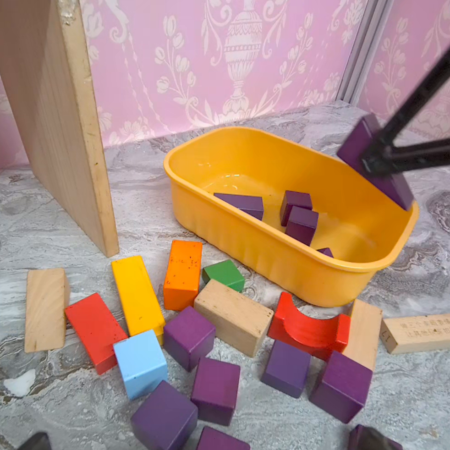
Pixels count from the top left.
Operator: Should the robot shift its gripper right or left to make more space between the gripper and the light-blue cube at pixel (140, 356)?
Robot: Right.
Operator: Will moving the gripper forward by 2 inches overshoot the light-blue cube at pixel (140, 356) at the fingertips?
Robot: No.
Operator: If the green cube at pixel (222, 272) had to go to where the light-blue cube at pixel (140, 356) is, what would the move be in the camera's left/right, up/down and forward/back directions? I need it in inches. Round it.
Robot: Left: 2 inches / down: 2 inches / back: 3 inches.
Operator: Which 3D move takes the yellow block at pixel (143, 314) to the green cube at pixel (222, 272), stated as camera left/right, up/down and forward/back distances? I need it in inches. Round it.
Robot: Right: 3 inches / up: 1 inch / forward: 2 inches.
